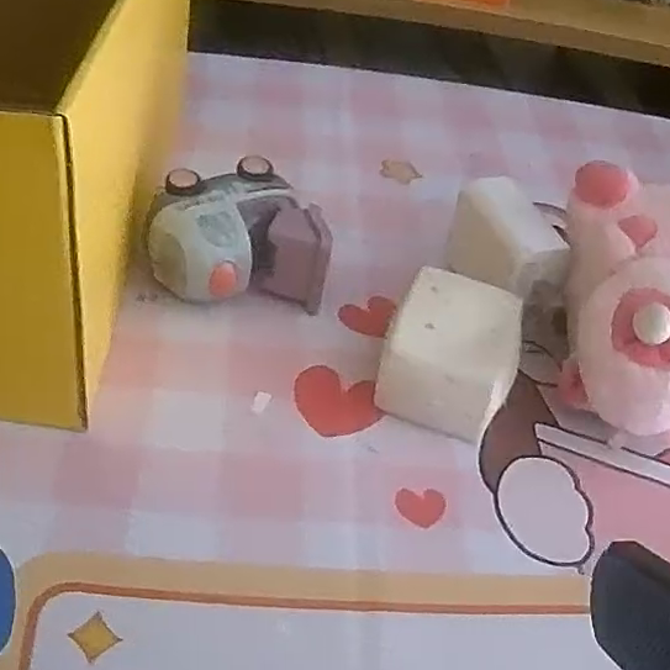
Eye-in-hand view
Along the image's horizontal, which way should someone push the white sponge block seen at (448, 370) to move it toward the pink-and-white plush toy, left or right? right
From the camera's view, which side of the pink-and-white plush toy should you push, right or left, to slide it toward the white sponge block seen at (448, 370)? right
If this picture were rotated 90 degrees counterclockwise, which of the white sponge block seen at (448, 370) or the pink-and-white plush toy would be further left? the pink-and-white plush toy
